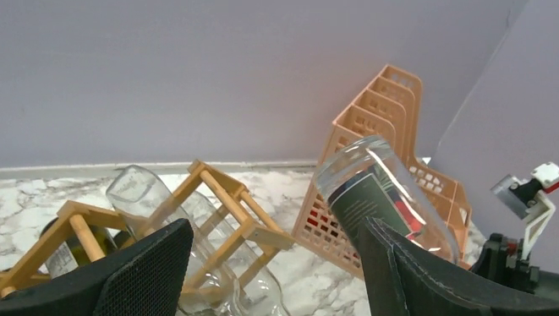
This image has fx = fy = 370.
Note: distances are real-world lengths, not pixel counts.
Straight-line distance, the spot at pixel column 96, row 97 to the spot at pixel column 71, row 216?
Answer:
about 36.3 centimetres
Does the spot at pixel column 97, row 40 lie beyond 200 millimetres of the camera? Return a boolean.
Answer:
true
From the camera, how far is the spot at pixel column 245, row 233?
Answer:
about 40.7 centimetres
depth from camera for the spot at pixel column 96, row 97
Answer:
about 67.4 centimetres
